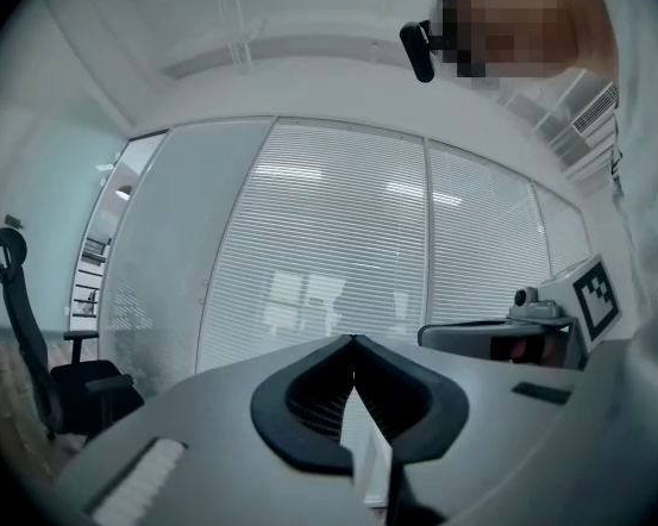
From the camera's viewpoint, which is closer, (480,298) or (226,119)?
(480,298)

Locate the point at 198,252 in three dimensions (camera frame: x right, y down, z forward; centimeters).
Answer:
(-74.1, -4.6, 91.2)

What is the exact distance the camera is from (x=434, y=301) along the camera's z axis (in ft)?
2.67

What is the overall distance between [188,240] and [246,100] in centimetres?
128.9

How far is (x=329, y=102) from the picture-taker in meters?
1.08

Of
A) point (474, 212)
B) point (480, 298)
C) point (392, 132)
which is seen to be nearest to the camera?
point (480, 298)

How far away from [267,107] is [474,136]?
1.71 meters

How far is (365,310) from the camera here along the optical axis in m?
0.82

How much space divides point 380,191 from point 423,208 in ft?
0.89

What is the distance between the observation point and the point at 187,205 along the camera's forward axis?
98.4 centimetres

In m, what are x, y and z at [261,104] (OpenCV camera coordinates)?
(-0.594, -1.285, 1.128)

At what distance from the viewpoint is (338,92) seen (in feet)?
3.47

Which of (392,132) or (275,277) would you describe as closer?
(275,277)

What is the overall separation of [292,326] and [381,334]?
0.42 meters

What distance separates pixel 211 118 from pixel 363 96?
50.88 inches

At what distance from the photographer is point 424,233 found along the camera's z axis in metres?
0.89

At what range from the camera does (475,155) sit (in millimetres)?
988

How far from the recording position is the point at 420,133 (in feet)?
3.39

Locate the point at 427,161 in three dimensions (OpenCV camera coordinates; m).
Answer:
(0.656, -0.684, 0.985)

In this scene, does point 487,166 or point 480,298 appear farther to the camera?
point 487,166

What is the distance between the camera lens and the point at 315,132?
3.493ft

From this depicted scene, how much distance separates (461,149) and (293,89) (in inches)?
58.61

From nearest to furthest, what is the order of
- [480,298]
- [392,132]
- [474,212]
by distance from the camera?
[480,298], [474,212], [392,132]
